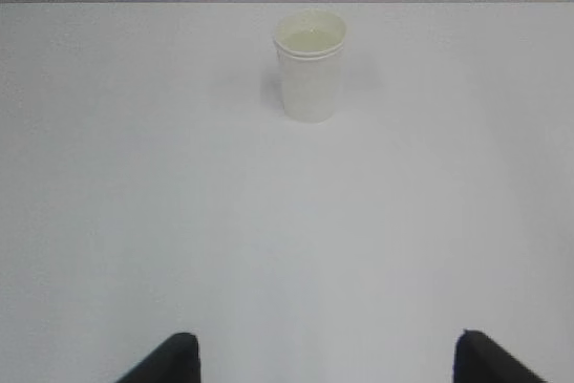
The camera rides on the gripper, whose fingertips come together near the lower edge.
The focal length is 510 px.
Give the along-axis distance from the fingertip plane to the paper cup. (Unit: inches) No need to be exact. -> 15 inches
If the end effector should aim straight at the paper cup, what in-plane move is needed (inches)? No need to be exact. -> Left 0 inches, up 2 inches
